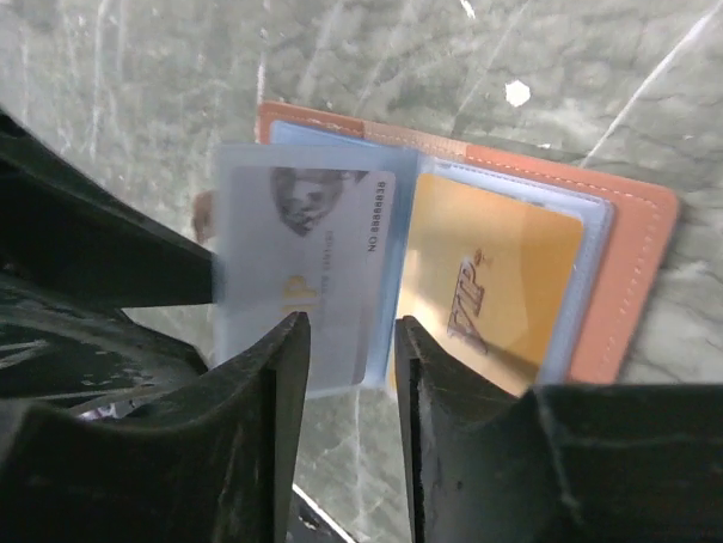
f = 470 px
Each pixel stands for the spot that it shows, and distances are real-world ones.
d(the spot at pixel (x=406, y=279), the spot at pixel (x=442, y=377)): 7.3 centimetres
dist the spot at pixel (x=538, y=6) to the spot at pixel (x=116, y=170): 29.9 centimetres
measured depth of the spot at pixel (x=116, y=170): 32.7 centimetres
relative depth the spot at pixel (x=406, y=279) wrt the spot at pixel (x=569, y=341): 3.2 centimetres
